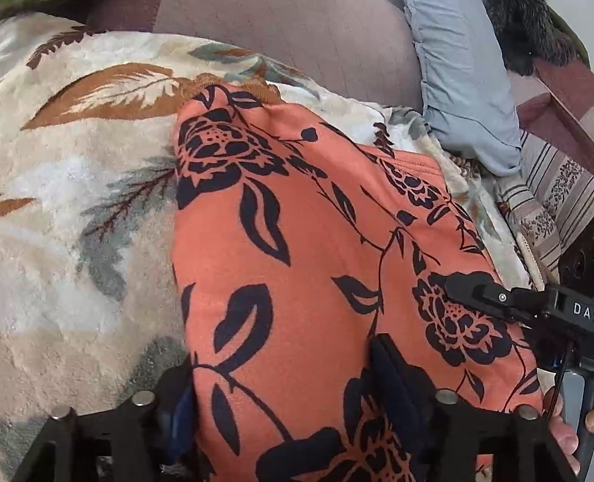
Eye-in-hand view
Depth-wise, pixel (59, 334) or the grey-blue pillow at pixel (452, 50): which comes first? Pixel (59, 334)
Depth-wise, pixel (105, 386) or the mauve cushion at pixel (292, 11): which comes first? Pixel (105, 386)
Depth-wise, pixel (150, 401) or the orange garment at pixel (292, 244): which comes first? Pixel (150, 401)
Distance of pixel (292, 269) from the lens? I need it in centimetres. 10.5 centimetres
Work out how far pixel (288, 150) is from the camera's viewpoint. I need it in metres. 0.162 metres
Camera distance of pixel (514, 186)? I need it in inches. 21.9 inches
